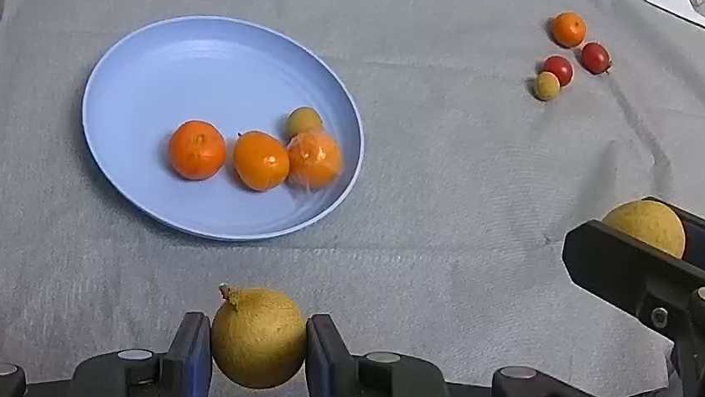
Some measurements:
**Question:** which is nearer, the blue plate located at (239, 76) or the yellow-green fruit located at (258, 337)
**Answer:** the yellow-green fruit

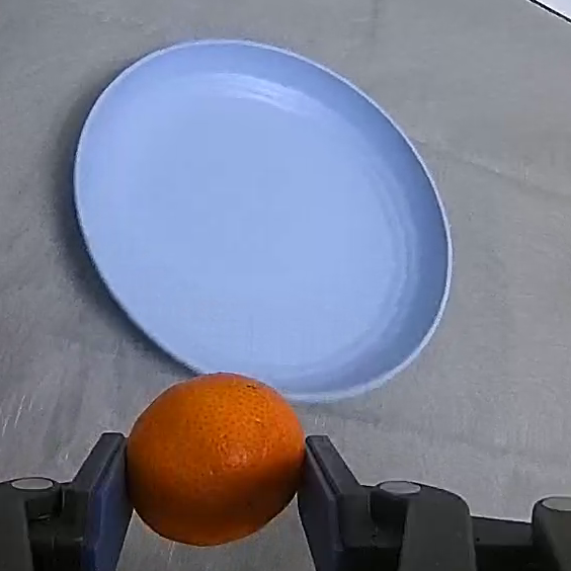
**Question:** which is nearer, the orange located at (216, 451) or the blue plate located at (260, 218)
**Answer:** the orange

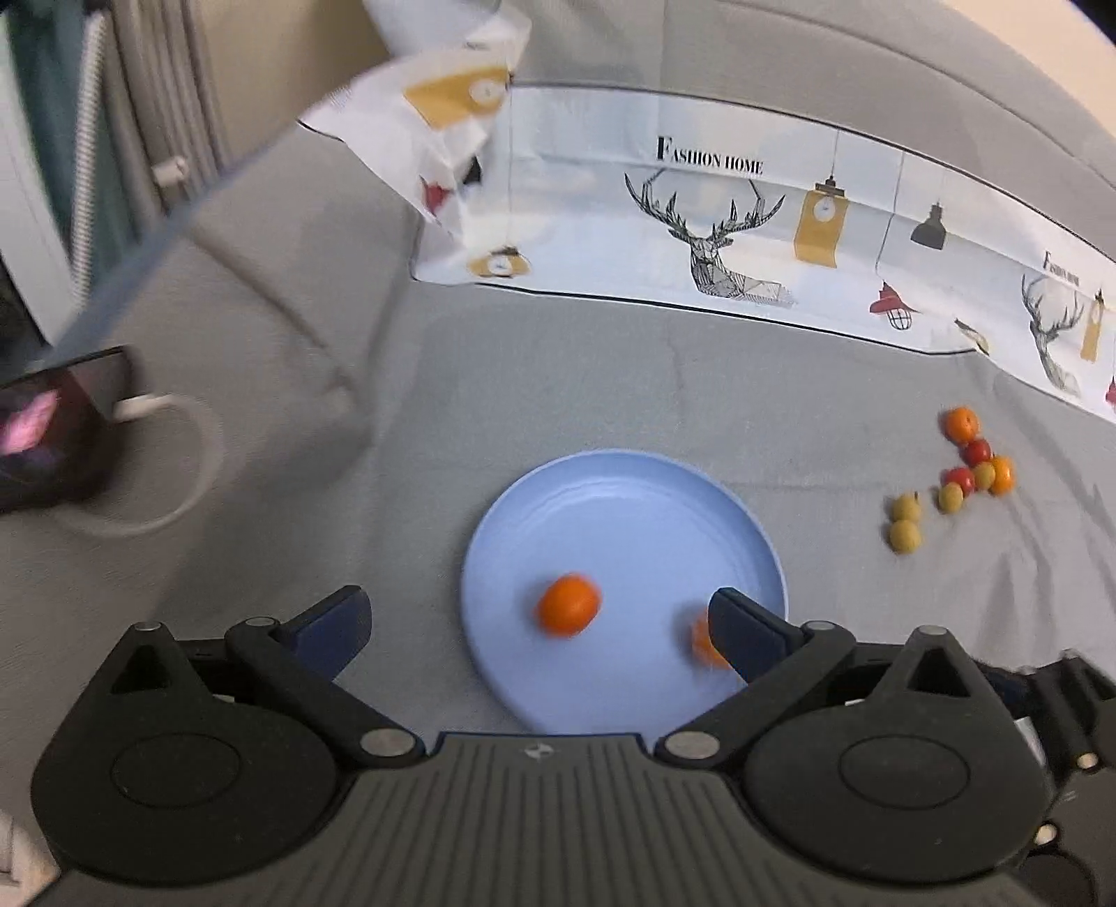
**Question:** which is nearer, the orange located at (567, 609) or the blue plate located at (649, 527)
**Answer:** the orange

